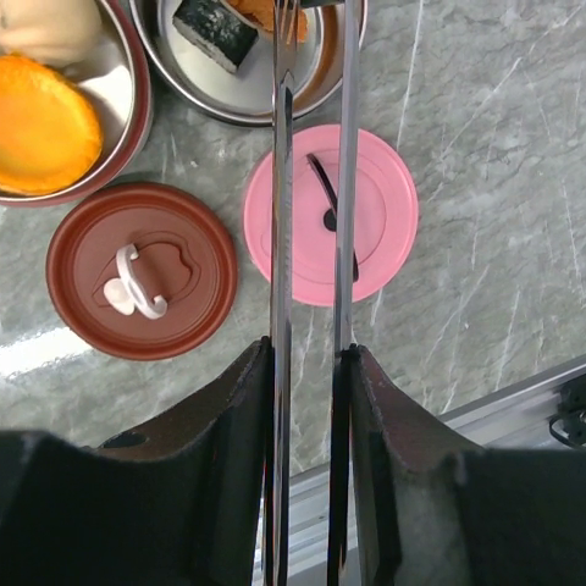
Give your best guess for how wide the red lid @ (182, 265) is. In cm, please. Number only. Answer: 11.3
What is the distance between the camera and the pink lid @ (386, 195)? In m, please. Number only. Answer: 0.328
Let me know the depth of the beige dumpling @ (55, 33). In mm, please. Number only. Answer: 206
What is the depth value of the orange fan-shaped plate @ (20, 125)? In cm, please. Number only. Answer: 21.7
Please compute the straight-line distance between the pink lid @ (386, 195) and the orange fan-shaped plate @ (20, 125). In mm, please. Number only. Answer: 212
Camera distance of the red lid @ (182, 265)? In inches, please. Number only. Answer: 12.0
